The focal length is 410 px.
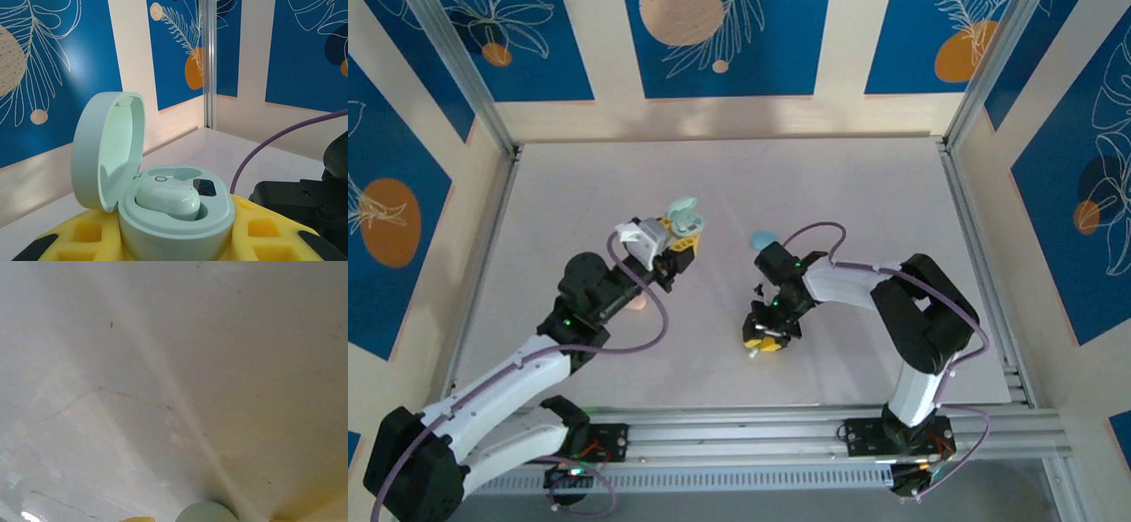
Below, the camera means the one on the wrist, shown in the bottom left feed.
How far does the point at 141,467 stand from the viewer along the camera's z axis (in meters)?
0.105

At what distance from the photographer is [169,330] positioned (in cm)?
6.8

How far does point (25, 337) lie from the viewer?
0.095 meters

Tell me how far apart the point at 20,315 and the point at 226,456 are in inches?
2.10

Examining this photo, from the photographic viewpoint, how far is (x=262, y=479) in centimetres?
8.0

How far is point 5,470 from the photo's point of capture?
176 mm

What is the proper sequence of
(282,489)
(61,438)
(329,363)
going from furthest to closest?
(61,438), (282,489), (329,363)

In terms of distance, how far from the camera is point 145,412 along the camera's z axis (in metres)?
0.088

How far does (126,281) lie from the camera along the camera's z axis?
66mm

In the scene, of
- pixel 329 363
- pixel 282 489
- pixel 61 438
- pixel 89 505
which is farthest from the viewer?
pixel 89 505

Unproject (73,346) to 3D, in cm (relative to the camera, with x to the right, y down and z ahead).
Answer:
(-2.1, -0.9, 8.7)

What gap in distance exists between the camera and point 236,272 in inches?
2.11

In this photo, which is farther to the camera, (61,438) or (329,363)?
(61,438)

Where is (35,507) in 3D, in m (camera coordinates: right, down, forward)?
(-0.062, 0.052, 0.189)

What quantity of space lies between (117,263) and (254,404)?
32mm

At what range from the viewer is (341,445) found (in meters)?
0.063

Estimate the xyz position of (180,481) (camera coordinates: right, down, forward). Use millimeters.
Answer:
(2, 21, 98)

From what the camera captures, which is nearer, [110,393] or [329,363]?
[329,363]

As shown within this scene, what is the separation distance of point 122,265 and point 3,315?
0.140ft

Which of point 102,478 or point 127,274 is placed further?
point 102,478

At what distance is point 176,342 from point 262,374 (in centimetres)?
1.6

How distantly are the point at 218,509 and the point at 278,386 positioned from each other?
3.9 centimetres
